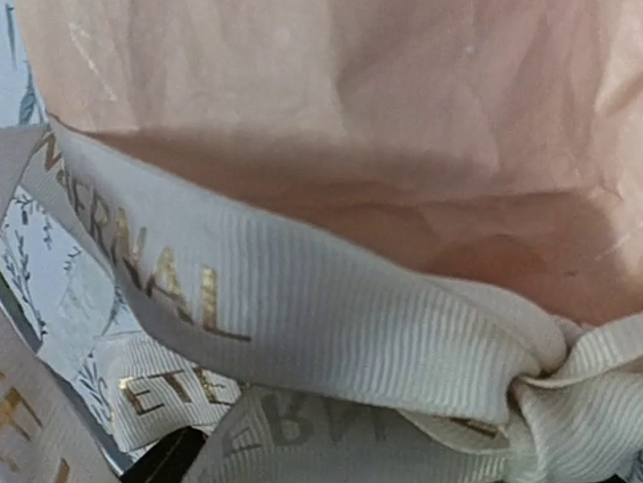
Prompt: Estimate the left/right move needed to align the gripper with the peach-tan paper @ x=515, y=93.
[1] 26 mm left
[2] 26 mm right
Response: [2] 26 mm right

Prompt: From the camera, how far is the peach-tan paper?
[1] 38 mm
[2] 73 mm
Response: [2] 73 mm

